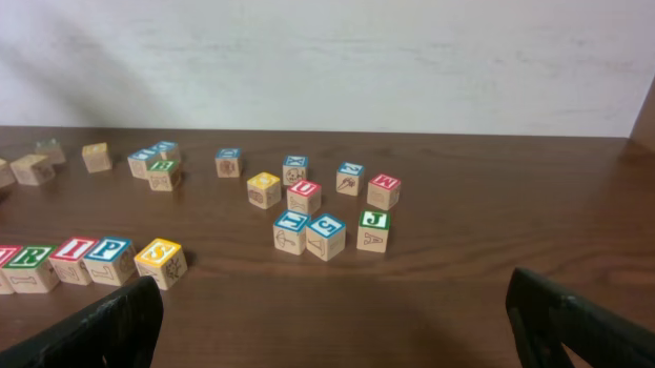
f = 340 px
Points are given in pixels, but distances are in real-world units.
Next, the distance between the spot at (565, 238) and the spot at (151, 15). around 65.1 cm
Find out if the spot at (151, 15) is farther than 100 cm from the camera no
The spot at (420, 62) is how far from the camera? around 56.8 cm
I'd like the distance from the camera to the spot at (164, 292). around 30.7 cm
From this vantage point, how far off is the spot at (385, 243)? around 34.9 cm
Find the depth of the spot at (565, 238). around 38.3 cm
